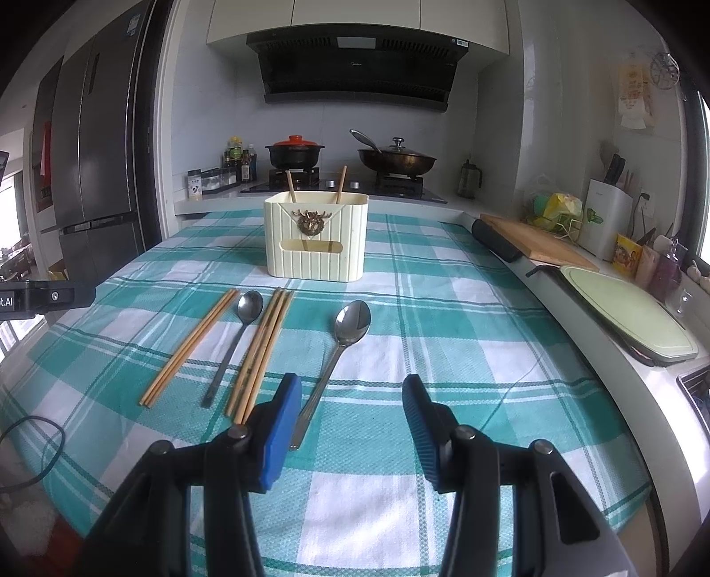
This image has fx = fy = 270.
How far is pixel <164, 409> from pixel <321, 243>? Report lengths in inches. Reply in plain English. Going straight from pixel <164, 409> to pixel <321, 243> covers 12.2 inches.
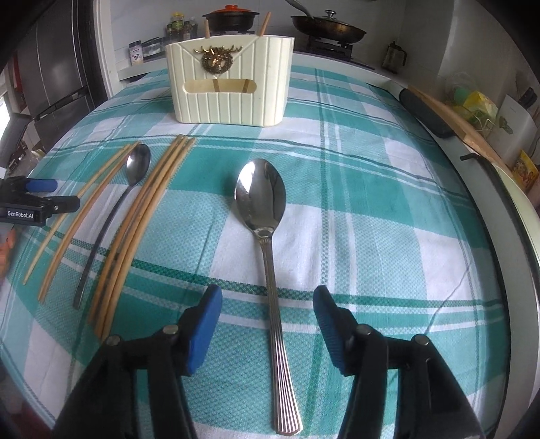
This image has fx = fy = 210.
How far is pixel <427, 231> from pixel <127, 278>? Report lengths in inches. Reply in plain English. Going straight from pixel <427, 231> to pixel <127, 278> covers 10.9 inches.
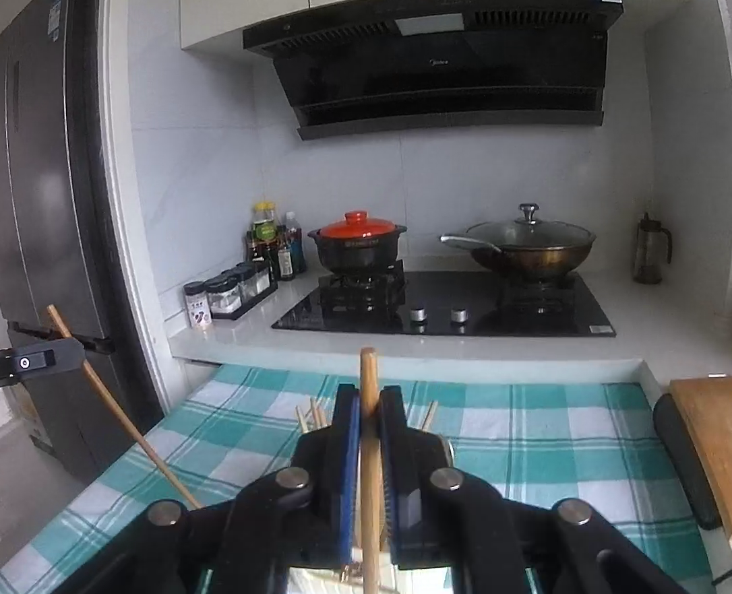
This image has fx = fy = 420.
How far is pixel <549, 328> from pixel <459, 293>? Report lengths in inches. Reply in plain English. Going straight from pixel <549, 328> to pixel <459, 293> covers 11.6 inches.
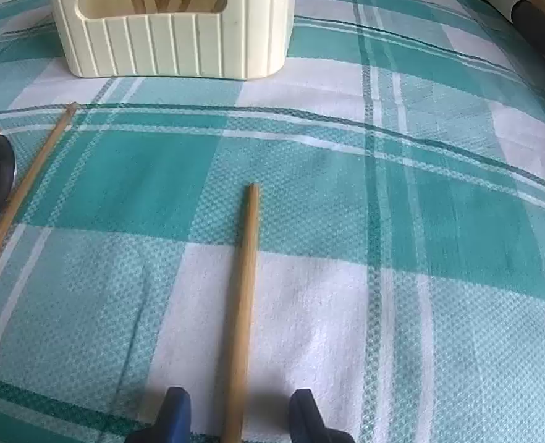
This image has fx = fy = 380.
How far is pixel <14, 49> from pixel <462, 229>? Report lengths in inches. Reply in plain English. Going straight from pixel <14, 49> to pixel <462, 229> covers 16.3 inches.
